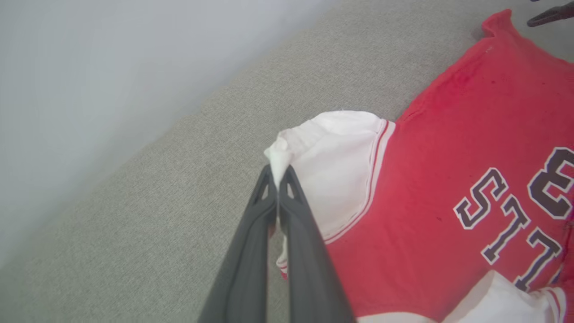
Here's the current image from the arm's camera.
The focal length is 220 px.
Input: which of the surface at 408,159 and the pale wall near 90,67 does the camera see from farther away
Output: It would be the pale wall near 90,67.
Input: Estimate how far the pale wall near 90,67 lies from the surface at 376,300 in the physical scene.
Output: Just about 19.1 inches.
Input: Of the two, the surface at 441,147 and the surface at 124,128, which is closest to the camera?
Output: Closer: the surface at 441,147
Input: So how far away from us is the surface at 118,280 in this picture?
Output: Maybe 8.4 inches.
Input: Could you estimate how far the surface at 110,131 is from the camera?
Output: The depth is 16.2 inches.
